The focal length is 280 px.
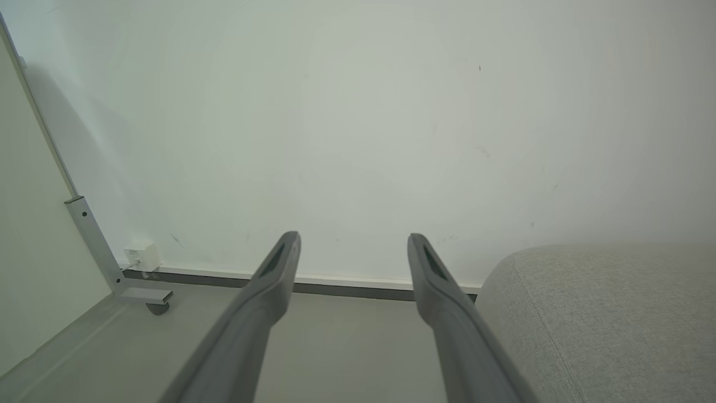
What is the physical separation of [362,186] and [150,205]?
0.62m

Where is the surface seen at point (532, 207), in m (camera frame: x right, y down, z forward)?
(0.387, 0.013, 0.591)

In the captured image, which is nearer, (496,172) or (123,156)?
(496,172)

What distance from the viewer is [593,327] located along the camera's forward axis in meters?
0.26

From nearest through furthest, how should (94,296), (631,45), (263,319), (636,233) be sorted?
(263,319)
(631,45)
(636,233)
(94,296)

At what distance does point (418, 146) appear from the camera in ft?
1.91

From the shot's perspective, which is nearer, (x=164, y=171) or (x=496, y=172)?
(x=496, y=172)

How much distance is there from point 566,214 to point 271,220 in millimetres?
697

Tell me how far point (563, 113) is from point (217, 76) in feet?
2.35

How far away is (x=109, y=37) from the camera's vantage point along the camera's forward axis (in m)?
0.60

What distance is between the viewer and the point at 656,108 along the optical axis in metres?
0.47

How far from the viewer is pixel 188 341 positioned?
0.66 meters

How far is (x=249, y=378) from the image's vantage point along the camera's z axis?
68 millimetres

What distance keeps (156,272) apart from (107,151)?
38.7cm

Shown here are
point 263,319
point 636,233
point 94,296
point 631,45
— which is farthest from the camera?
point 94,296

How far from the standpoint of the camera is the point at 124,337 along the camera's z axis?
0.69m

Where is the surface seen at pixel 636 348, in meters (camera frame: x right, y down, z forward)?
(0.250, 0.132, 0.228)

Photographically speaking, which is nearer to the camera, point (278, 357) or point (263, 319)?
point (263, 319)

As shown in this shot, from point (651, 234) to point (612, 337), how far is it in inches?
20.37

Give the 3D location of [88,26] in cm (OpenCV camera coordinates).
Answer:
(-62.1, -40.9, 59.2)

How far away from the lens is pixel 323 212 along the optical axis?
0.69 m

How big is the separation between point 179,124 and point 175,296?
51.5cm

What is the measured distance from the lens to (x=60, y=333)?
2.009ft
